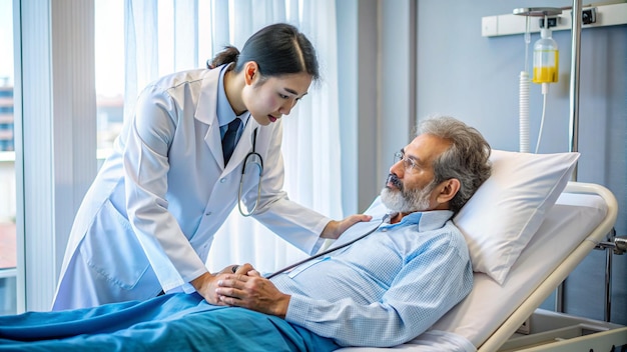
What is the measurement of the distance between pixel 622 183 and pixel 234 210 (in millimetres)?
1450

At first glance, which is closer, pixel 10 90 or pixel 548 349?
pixel 548 349

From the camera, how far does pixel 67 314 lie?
5.88 feet

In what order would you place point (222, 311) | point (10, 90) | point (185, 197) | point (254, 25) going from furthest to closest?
1. point (254, 25)
2. point (10, 90)
3. point (185, 197)
4. point (222, 311)

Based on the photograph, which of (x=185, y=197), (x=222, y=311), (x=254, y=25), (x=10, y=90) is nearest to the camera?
(x=222, y=311)

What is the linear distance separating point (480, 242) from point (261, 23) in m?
1.46

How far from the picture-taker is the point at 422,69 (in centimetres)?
326

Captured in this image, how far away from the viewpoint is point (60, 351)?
58.3 inches

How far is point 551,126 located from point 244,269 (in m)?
1.47

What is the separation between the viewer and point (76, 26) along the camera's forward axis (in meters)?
2.51

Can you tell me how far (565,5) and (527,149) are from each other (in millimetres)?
548

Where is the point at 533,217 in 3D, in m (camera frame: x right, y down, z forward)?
(0.60, 0.11, 2.04)

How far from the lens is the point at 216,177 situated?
6.86ft

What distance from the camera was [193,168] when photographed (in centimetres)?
203

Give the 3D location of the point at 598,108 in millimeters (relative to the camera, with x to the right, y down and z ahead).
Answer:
(1006, -239, 2646)

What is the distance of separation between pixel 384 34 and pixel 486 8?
0.55 m

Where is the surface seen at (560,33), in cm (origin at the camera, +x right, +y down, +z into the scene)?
(90, -52, 274)

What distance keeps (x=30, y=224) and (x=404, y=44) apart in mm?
1711

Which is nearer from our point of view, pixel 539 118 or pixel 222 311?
pixel 222 311

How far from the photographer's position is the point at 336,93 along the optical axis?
132 inches

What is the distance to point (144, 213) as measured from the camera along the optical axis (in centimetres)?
186

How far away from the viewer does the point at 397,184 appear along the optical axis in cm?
215

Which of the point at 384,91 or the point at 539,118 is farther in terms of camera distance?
the point at 384,91
